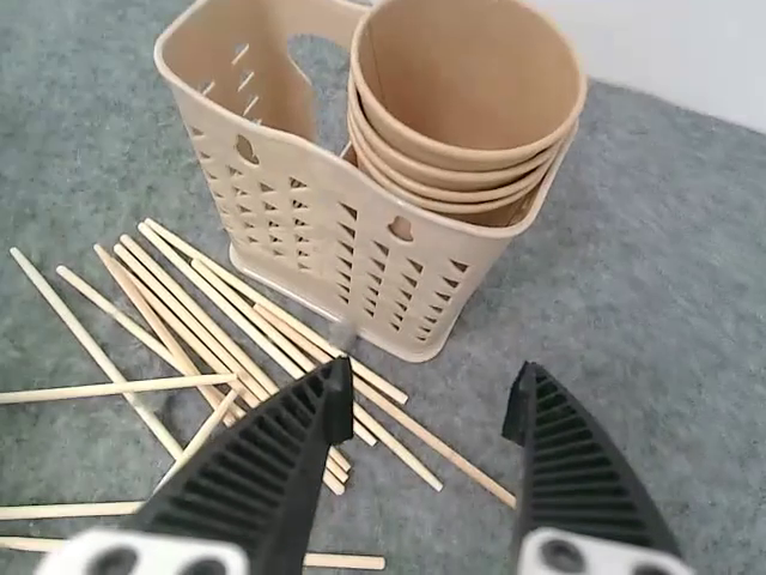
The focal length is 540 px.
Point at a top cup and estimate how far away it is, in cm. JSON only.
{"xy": [472, 84], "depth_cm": 21.5}
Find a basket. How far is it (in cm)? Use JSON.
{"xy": [376, 262], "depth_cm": 23.5}
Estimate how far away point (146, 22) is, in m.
0.414
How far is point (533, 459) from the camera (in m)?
0.096
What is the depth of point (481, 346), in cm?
32.5
